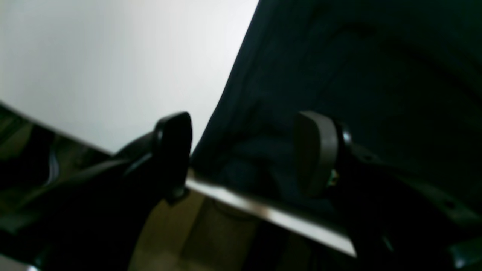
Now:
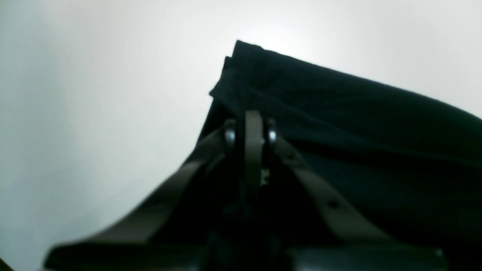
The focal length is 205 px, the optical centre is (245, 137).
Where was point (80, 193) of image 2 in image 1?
[134, 71]
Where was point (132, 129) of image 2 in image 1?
[174, 22]
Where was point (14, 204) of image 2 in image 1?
[80, 78]
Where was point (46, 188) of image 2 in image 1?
[105, 66]
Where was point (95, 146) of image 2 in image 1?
[143, 35]
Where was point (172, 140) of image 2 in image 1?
[208, 34]
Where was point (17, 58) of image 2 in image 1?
out of view
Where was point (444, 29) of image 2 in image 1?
out of view
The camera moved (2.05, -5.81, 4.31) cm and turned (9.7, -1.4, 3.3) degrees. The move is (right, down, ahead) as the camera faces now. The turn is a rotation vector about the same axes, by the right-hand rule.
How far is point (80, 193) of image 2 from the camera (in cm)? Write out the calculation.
Same point in image 1: (134, 71)
Lens distortion: small
Without the rotation = (134, 71) rotated by (-9.7, 1.4, -3.3) degrees = (142, 114)
Disparity in y = 114 − 193 = -79 px
Pixels from centre = 114 − 137 = -23 px
Depth = (focal length × move down − pixels from centre × move ahead) ÷ disparity = (205 × (-5.81) − (-23) × 4.31) ÷ (-79) = (-1191.05 − (-99.13)) ÷ (-79) = -1091.92 ÷ (-79) = 13.8 cm
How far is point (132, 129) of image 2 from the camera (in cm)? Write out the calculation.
Same point in image 1: (174, 22)
Lens distortion: small
Without the rotation = (174, 22) rotated by (-9.7, 1.4, -3.3) degrees = (179, 68)
Disparity in y = 68 − 129 = -61 px
Pixels from centre = 68 − 137 = -69 px
Depth = (focal length × move down − pixels from centre × move ahead) ÷ disparity = (205 × (-5.81) − (-69) × 4.31) ÷ (-61) = (-1191.05 − (-297.39)) ÷ (-61) = -893.66 ÷ (-61) = 14.7 cm
